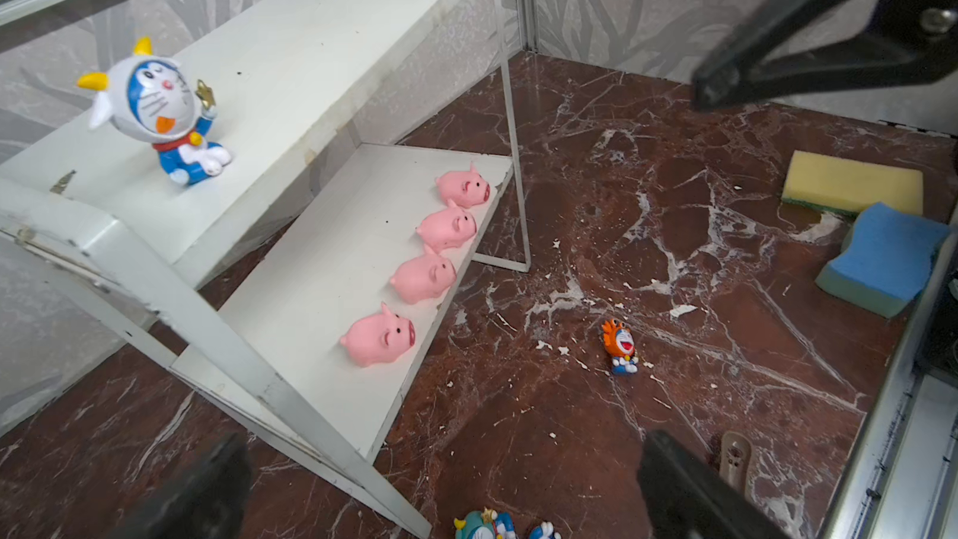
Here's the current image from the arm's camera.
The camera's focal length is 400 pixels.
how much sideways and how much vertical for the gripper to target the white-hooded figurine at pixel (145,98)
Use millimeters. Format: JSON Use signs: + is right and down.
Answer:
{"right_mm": -99, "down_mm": -63}
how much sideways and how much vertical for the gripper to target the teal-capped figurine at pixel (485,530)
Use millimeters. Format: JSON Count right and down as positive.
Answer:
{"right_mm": 34, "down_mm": 263}
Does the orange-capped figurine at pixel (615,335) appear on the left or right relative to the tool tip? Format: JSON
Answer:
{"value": "right"}
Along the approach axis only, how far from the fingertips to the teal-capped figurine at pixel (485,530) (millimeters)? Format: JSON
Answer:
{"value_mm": 124}
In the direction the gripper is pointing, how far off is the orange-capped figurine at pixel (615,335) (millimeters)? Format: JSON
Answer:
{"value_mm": 247}
